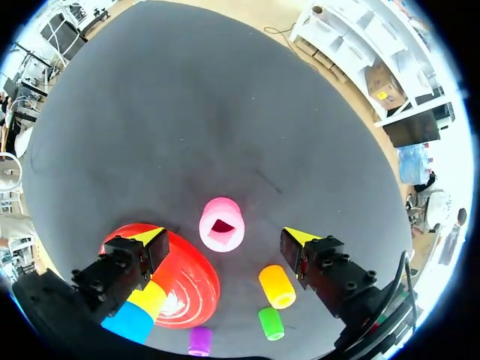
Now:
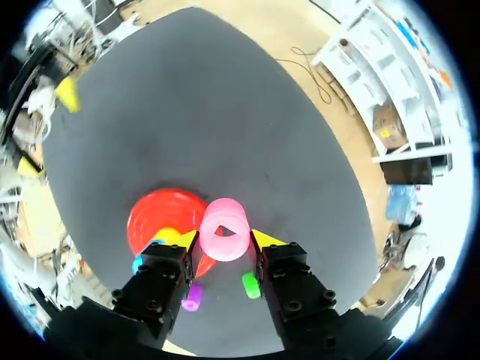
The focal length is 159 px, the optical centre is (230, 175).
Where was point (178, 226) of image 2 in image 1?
hidden
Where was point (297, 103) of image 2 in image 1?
[282, 63]
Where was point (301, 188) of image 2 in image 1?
[317, 185]
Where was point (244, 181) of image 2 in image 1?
[227, 196]
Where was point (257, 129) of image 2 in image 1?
[230, 110]
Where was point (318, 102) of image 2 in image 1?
hidden
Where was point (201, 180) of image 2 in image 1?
[163, 207]
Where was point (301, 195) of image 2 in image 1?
[320, 195]
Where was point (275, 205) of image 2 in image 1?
[284, 221]
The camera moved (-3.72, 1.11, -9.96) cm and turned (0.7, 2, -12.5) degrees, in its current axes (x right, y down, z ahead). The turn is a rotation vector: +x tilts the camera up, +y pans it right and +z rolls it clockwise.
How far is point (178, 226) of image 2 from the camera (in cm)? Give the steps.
In image 1: hidden, so can't triangulate
Depth by eye ≈ 23.0 cm
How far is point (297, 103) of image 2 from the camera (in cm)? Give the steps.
In image 1: (282, 63)
Lens distortion: too large to triangulate
Depth by eye ≈ 26.8 cm
